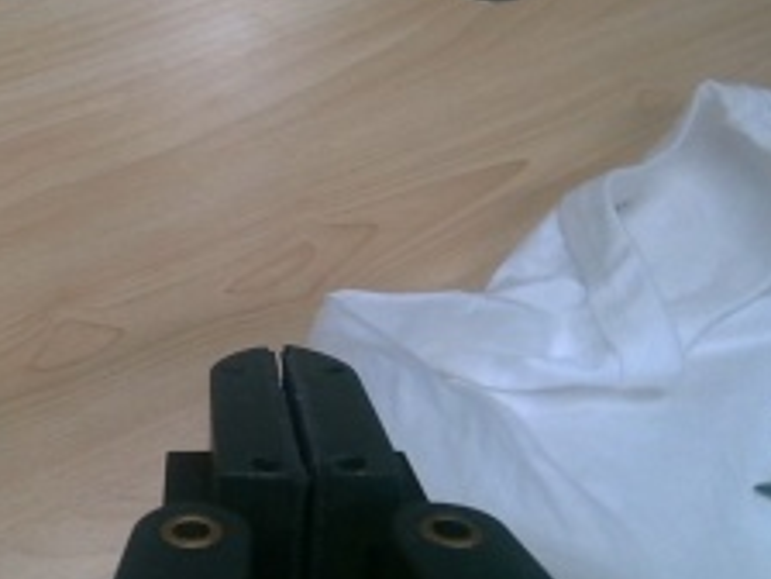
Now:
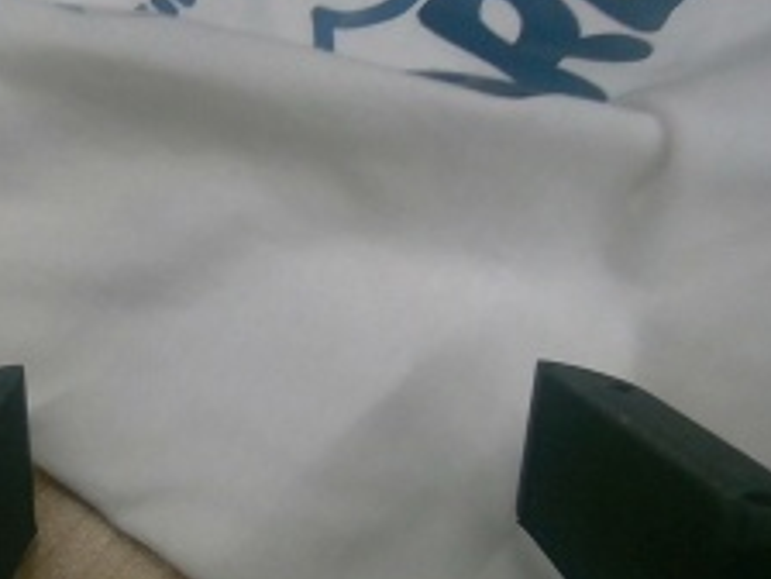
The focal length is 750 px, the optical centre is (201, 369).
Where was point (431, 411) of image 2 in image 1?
out of view
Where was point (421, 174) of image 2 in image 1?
out of view
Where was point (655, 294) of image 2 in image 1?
out of view
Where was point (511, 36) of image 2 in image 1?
out of view
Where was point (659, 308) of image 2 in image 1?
out of view
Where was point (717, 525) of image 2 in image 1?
on the gripper
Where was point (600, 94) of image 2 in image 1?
out of view
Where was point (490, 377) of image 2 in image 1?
out of view
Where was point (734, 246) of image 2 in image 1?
out of view
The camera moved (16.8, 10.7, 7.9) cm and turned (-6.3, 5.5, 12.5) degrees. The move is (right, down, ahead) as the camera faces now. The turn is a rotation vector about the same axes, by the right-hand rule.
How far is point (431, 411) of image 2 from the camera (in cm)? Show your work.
Match in image 1: out of view, so can't triangulate
Depth ≈ 9.8 cm
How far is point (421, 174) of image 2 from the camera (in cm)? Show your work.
Match in image 1: out of view, so can't triangulate
Depth ≈ 11.2 cm
